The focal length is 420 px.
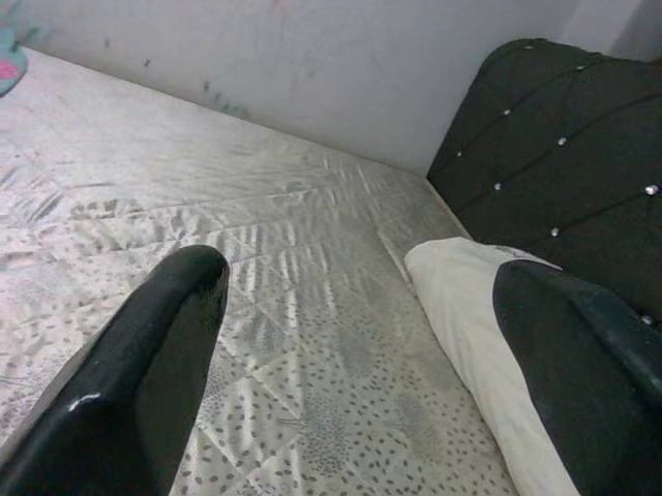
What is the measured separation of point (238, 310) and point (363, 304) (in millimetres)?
245

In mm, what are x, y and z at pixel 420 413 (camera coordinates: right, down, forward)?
(123, 240, 607)

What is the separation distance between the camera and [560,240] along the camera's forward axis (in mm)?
959

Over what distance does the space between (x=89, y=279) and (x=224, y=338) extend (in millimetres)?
207

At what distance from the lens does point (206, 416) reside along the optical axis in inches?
18.70

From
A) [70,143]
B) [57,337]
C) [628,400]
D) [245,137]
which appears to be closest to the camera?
[628,400]

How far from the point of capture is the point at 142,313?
0.069m

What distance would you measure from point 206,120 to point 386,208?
61.5 centimetres

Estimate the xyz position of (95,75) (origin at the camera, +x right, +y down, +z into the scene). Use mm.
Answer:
(-719, -516, 1251)

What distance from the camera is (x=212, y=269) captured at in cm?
8.9

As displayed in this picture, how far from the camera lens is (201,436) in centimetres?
45.4

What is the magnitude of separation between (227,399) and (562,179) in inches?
35.34

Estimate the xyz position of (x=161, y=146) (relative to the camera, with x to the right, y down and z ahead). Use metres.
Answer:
(-0.425, -0.249, 1.023)

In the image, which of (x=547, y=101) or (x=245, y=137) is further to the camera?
(x=245, y=137)

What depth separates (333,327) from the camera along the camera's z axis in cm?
69.2

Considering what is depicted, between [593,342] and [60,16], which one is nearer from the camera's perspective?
[593,342]

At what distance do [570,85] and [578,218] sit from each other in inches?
14.40

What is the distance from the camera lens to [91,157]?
2.821 ft

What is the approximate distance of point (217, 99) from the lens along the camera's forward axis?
1.409m

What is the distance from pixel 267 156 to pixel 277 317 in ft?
2.228

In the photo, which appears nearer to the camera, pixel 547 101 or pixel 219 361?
pixel 219 361

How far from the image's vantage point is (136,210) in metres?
0.760

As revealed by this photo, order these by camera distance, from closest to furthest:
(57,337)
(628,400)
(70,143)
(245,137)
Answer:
(628,400) < (57,337) < (70,143) < (245,137)
